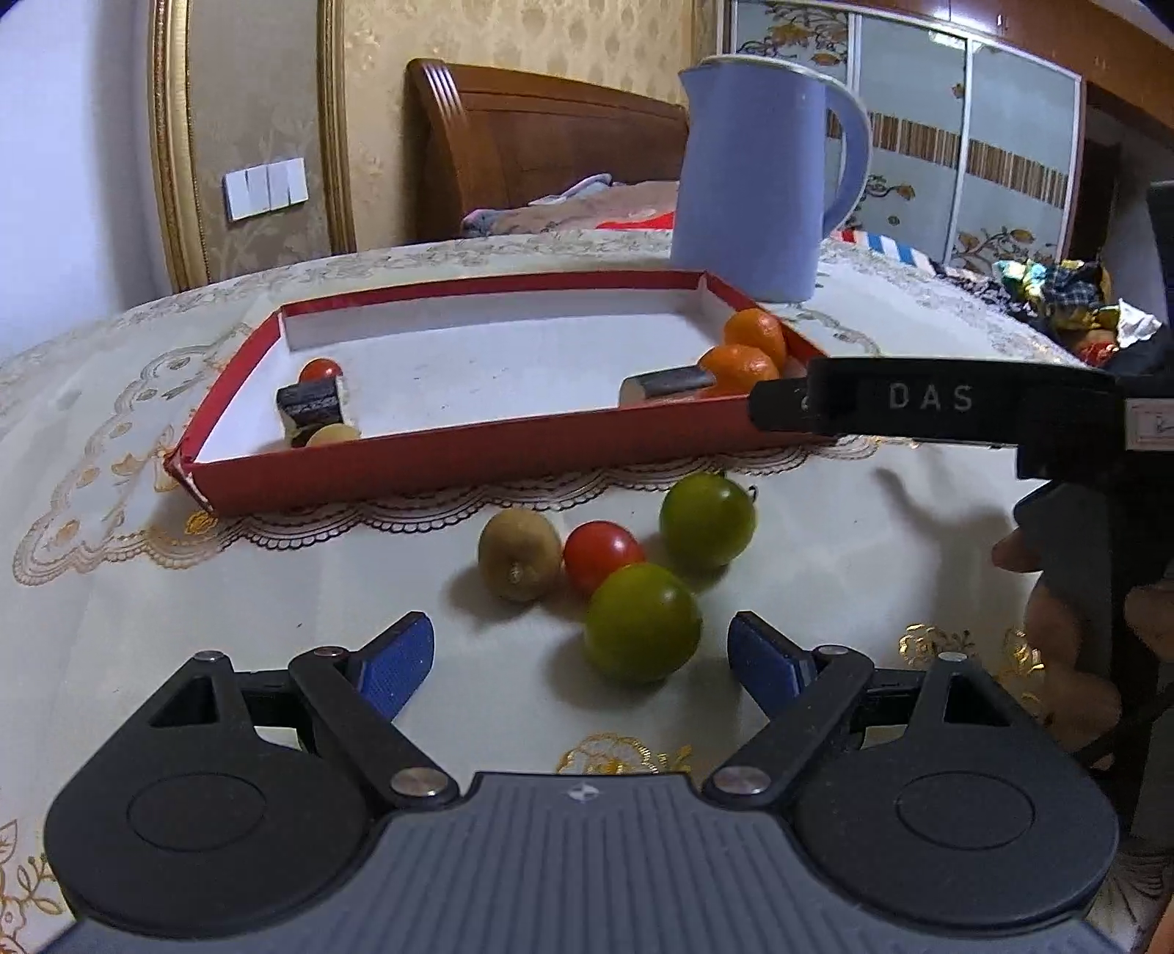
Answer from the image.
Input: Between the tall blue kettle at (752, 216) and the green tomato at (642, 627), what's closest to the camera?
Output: the green tomato
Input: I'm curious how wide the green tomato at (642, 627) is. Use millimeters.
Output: 33 mm
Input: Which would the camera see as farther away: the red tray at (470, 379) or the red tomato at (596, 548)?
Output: the red tray
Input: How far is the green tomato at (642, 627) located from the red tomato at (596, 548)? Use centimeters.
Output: 3.8 cm
